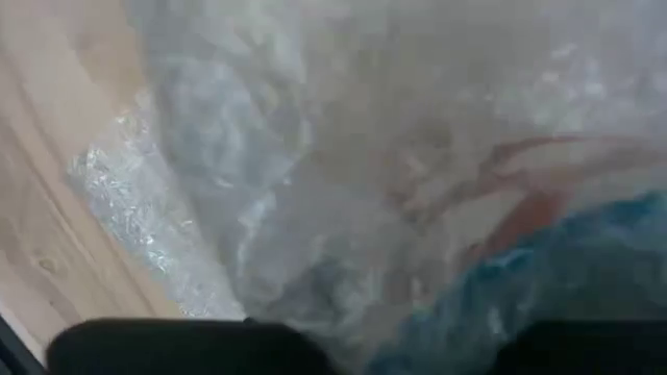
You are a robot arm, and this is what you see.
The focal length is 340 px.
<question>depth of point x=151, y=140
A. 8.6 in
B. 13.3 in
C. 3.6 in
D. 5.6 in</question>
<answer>D</answer>
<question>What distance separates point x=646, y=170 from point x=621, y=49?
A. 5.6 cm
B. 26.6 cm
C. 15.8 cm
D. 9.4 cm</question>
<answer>A</answer>
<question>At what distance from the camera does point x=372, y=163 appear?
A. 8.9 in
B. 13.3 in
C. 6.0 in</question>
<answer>C</answer>
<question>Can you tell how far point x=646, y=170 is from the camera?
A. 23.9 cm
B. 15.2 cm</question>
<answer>B</answer>
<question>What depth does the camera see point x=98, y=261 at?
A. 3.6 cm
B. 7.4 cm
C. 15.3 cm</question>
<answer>C</answer>
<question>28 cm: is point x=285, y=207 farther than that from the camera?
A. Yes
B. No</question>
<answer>B</answer>
